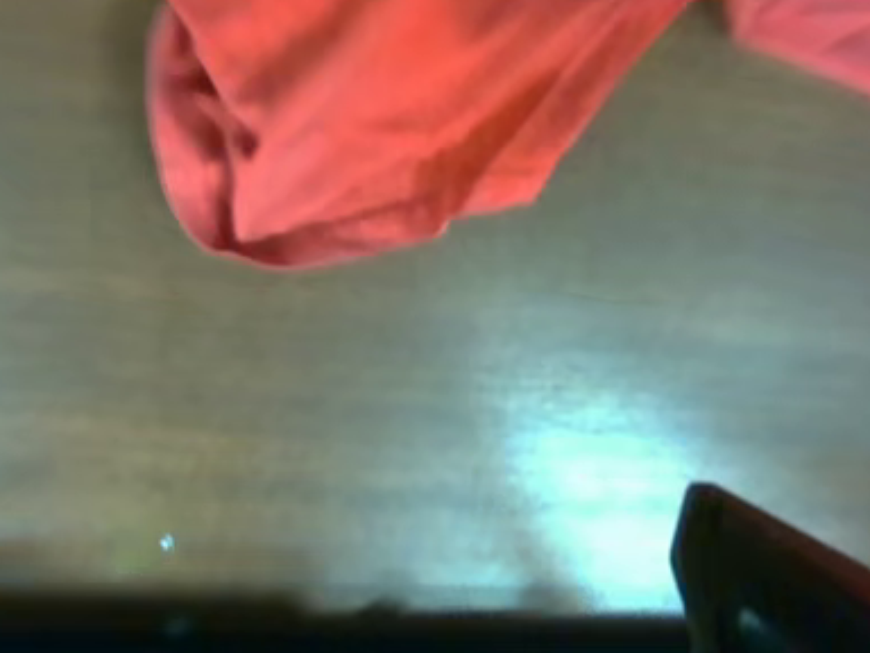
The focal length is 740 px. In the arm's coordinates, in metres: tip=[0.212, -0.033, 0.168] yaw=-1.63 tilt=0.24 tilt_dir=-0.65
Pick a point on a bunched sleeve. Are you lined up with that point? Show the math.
Bunched sleeve: at (368, 62)
Going straight down, the gripper lands at: (256, 240)
Gap right in the image ≈ 0.037 m
Gap up in the image ≈ 0.061 m
Image right, in the arm's axes = (cos(yaw), sin(yaw)) = (cos(-1.63), sin(-1.63)) = (-0.059, -0.998)
Image up, in the arm's axes = (-sin(yaw), cos(yaw)) = (0.998, -0.059)
Move = gap right × image right + gap up × image up = 0.037 × (-0.059, -0.998) + 0.061 × (0.998, -0.059) = (0.059, -0.041) m
Target = tip + move = (0.212, -0.033) + (0.059, -0.041) = (0.271, -0.074) m
Distance to move = √(0.059² + (-0.041)²) = 0.072 m
Lined up (within 0.02 m)? 0.072 ≥ 0.02, so no
